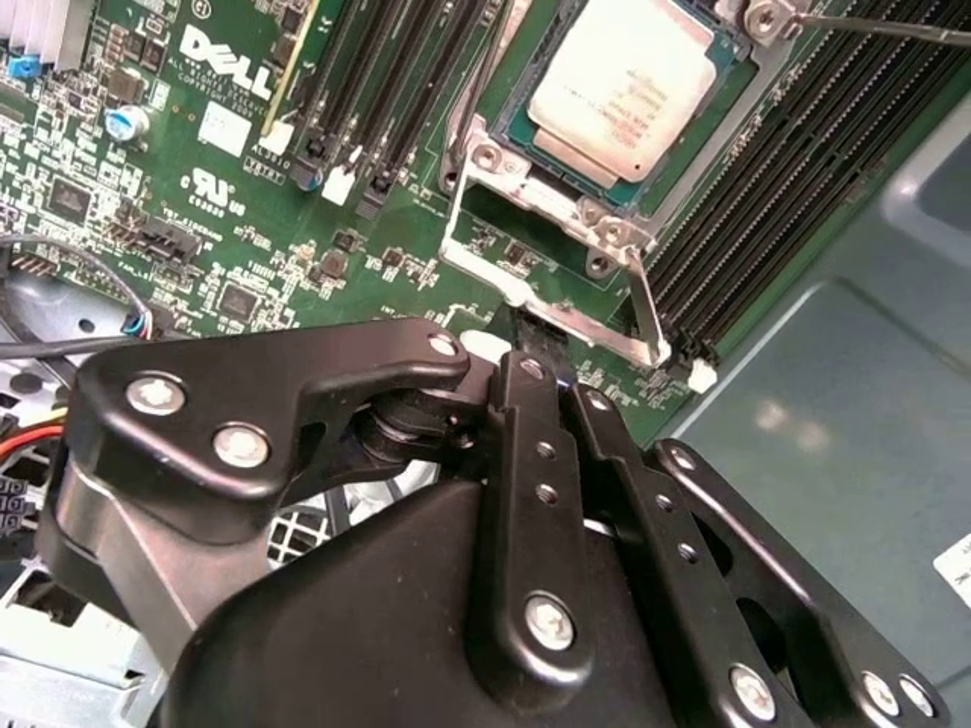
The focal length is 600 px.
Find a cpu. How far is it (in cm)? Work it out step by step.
Position in the image: (622, 93)
Edges: (564, 41), (690, 117)
Span in the image = √((690 − 564)² + (117 − 41)²) = 147 px
Real span ≈ 4.2 cm
Depth = focal length × real span ÷ span in the image = 600 × 4.2 ÷ 147 = 17.1 cm
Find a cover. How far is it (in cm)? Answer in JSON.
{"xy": [524, 294], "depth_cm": 16.8}
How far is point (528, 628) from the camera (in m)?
0.062
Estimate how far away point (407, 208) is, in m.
0.192
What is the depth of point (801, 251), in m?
0.200
